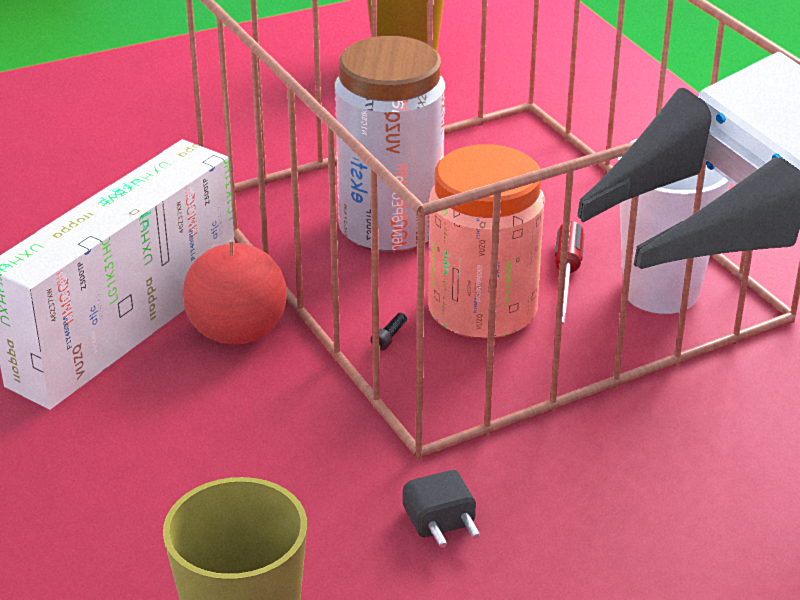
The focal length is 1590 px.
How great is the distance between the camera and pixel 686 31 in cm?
329.5

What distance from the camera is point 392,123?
40.00 inches

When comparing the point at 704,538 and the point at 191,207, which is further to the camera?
the point at 191,207

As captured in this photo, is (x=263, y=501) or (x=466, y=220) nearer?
(x=263, y=501)

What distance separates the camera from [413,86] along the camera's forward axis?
1008 millimetres

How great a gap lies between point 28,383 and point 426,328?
0.818ft

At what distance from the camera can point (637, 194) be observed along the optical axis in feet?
2.296

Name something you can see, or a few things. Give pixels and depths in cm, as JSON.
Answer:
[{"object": "bolt", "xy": [390, 331], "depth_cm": 99.6}, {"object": "screwdriver", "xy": [573, 254], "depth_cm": 105.2}]

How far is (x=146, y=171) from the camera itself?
3.265ft

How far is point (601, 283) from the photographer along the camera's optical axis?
1.053 m

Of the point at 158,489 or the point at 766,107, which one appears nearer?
the point at 766,107

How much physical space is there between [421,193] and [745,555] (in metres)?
0.338

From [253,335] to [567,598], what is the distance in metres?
0.269

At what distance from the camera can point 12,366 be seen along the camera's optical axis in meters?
0.947

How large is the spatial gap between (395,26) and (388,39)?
0.667 ft

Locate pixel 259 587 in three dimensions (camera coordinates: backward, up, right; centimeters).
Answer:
(-71.0, -12.9, -6.3)

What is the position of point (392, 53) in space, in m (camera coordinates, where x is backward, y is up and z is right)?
(-1.033, 0.160, -0.005)

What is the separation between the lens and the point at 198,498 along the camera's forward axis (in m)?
0.748
